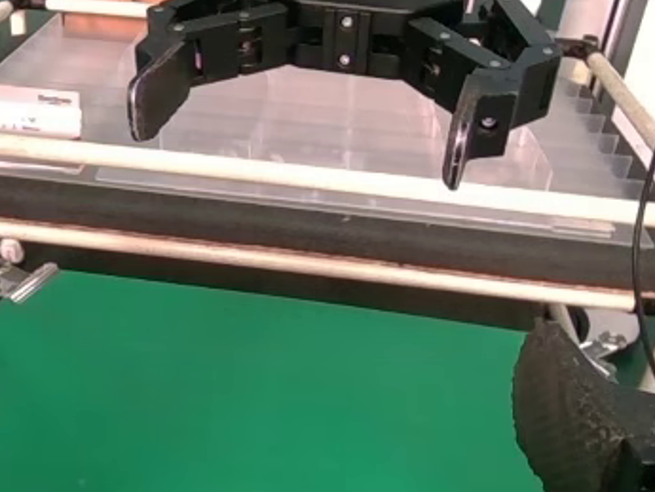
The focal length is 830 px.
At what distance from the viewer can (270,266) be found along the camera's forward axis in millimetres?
1010

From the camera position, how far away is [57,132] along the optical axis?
1063 millimetres

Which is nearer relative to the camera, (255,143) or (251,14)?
(251,14)

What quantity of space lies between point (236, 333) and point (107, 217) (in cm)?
31.5

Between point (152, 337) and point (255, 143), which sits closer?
point (152, 337)

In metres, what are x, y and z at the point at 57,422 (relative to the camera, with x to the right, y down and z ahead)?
(-0.221, 0.145, 0.648)

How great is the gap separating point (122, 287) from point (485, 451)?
0.386m

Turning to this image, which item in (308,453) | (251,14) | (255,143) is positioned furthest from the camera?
(255,143)

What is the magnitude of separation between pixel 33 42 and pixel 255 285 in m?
0.689

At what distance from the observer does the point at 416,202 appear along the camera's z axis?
1082 mm

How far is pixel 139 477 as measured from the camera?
61.1 cm

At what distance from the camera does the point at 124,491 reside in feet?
1.956

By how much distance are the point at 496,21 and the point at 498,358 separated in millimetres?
530

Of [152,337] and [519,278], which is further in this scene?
[519,278]

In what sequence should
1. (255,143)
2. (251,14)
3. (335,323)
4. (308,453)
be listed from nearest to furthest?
(251,14)
(308,453)
(335,323)
(255,143)

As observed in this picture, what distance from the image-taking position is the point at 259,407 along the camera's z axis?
70.0 centimetres

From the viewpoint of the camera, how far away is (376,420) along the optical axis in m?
0.705

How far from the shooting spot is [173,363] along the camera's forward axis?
73.3 centimetres

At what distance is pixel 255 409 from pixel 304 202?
0.401m

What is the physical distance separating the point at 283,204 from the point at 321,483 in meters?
0.473

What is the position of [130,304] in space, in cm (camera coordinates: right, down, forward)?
(-19.7, 5.9, 80.3)

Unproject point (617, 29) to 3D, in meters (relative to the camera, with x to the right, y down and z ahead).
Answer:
(0.727, -0.548, 2.268)

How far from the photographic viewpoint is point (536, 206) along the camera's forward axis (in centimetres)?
92.8
